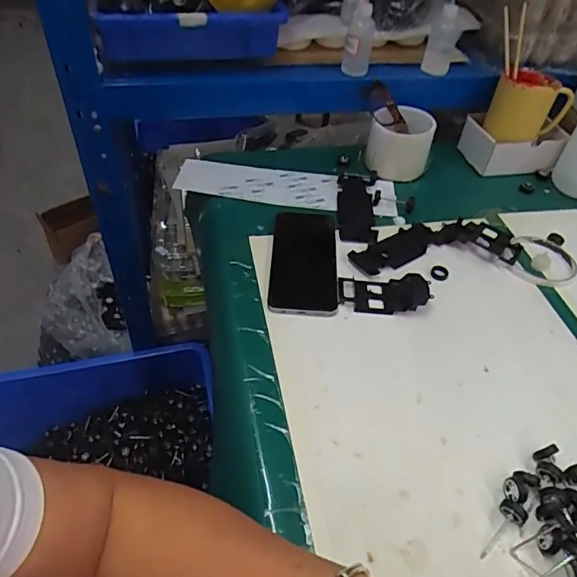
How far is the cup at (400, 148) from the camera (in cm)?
67.5
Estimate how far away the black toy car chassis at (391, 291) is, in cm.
51.8
